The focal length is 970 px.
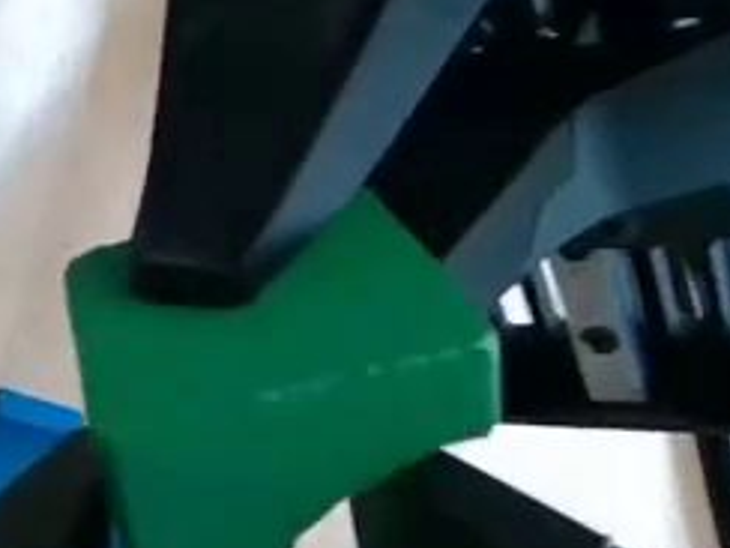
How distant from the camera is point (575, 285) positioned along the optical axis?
6.77 inches

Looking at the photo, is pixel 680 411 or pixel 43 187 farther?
pixel 43 187

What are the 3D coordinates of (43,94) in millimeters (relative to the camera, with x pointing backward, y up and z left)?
(-379, 74, 130)

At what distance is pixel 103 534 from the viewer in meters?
0.088

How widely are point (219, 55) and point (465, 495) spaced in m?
0.047

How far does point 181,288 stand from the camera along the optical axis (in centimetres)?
8.5

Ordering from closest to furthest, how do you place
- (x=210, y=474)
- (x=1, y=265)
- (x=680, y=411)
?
1. (x=210, y=474)
2. (x=680, y=411)
3. (x=1, y=265)

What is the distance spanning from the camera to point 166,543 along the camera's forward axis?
0.273 feet

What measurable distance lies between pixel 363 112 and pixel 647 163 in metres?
0.055

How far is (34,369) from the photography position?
0.310 meters

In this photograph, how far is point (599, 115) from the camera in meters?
0.127

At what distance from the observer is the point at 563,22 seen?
15.1 centimetres

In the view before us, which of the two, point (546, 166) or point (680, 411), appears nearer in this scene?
point (546, 166)

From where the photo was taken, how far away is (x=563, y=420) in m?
0.195

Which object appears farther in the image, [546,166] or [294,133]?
[546,166]

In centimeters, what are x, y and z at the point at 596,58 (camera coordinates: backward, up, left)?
(-14.3, 2.9, -3.0)

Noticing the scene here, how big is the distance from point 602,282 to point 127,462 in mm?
108

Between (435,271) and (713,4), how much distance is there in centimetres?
8.0

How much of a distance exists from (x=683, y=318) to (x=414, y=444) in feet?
0.337

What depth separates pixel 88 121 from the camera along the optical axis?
392mm

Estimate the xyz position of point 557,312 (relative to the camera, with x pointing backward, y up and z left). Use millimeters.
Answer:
(-190, -7, -33)

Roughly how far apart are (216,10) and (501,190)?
38 millimetres

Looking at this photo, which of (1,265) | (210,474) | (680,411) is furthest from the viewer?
(1,265)
